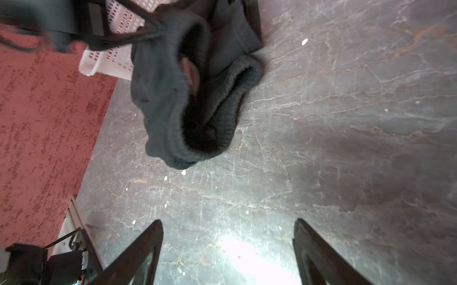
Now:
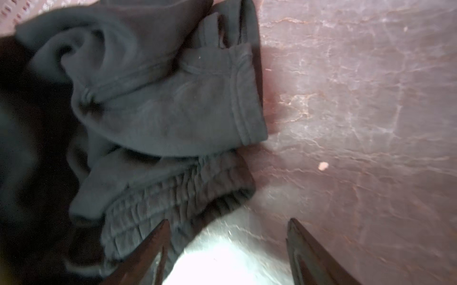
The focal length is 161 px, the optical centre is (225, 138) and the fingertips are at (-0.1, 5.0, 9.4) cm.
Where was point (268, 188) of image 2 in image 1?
[273, 71]
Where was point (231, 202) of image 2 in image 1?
[250, 80]
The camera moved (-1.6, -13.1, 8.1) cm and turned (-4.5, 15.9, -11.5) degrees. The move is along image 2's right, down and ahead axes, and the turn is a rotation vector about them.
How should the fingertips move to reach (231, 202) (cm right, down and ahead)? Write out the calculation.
Match in image 1: (250, 80)
Lens distortion: small
With the camera's turn undone = (250, 80) rotated by (4.5, -15.9, 11.5) degrees = (218, 68)
Disparity in y = 68 - 202 = -134 px
Pixels from centre = 68 - 138 = -70 px
Depth = (focal length · move down - pixels from centre · move ahead) / disparity = (161 · (-13.1) - (-70) · 8.1) / (-134) = (-2109.1 - (-567)) / (-134) = -1542.1 / (-134) = 11.5 cm
Right of the camera ≈ 0.5 cm
Down from the camera ≈ 4.3 cm
Offset = (right, down, depth) - fingertips = (0.5, 4.3, 11.5) - (-0.1, 5.0, 9.4) = (0.6, -0.7, 2.1) cm
Between the fingers? no
